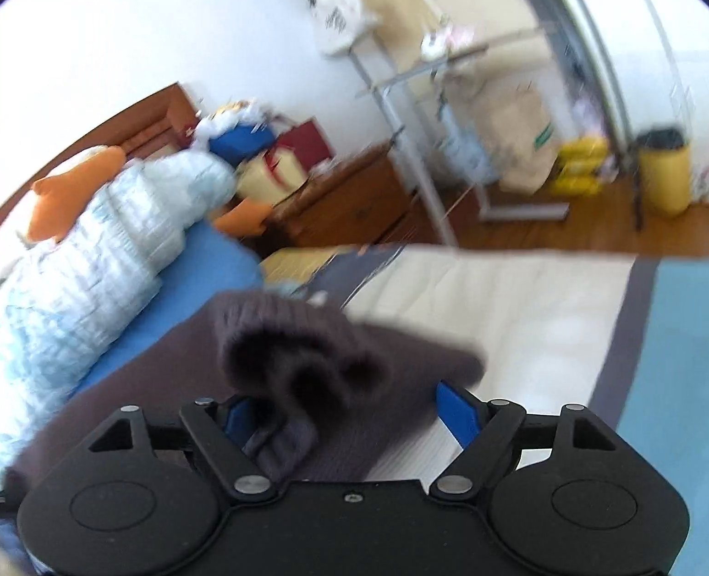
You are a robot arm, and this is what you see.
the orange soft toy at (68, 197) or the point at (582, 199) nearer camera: The orange soft toy at (68, 197)
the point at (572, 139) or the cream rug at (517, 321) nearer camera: The cream rug at (517, 321)
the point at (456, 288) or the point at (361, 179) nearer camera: The point at (456, 288)
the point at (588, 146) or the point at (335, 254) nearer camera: The point at (335, 254)
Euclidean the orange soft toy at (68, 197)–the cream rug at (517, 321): 19.9 inches
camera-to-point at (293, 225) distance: 32.3 inches
